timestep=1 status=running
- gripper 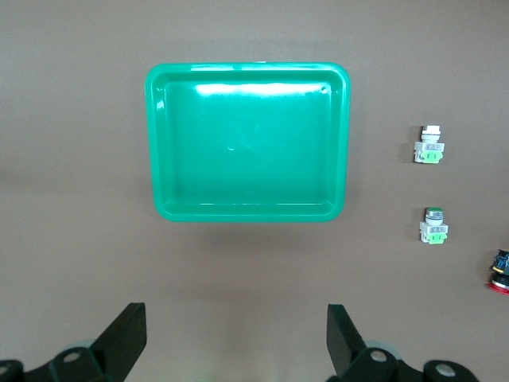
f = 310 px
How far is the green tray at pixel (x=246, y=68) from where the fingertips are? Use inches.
16.5 in
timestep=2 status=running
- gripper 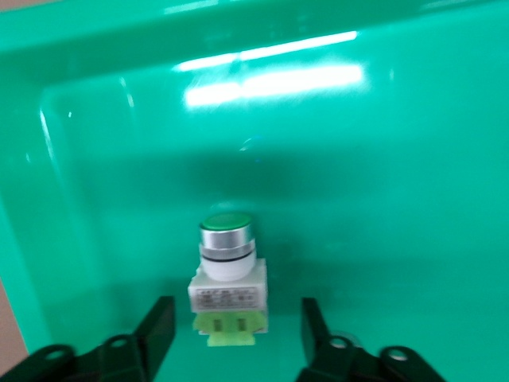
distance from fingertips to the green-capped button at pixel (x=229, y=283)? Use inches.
1.0 in
